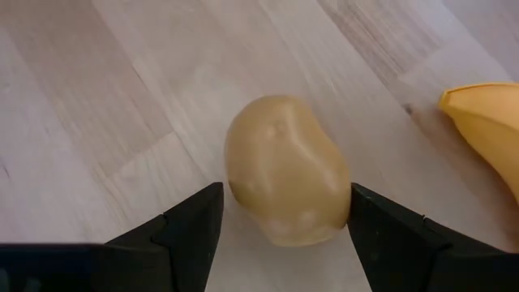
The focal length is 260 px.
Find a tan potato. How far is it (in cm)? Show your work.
Position in the image: (287, 169)
Edge pixels: (242, 110), (331, 236)
Size in pixels = √((331 - 242)² + (236 - 110)²) = 154 px
True size ≈ 5.9 cm
Depth = focal length · true size / size in pixels = 260 · 5.9 / 154 = 10.0 cm
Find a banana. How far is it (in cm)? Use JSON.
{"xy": [480, 105], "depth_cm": 9.8}
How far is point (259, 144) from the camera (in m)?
0.09
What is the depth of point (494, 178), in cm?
11.3
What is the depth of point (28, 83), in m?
0.14
